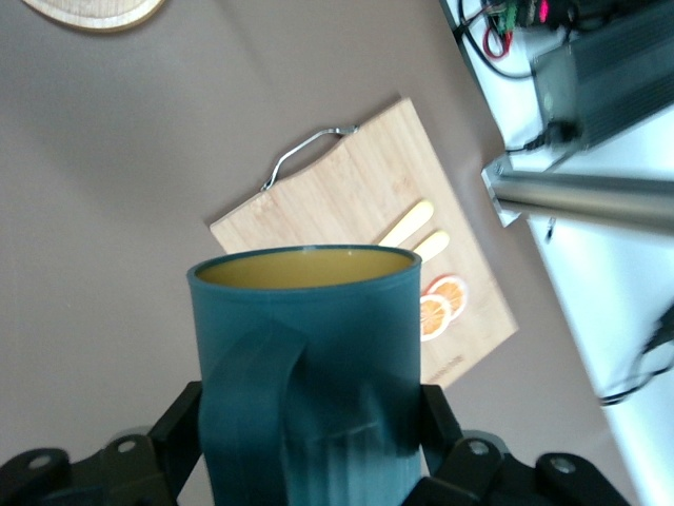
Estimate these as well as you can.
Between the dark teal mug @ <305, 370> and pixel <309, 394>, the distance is 0.7 cm.
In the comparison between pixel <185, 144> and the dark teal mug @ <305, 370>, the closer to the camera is the dark teal mug @ <305, 370>.
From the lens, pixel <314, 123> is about 40.3 cm away.
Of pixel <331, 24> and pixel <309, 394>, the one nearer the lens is pixel <309, 394>.
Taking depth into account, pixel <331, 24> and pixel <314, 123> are 9.3 cm apart.
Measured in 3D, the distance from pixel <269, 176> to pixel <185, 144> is 8.0 cm.
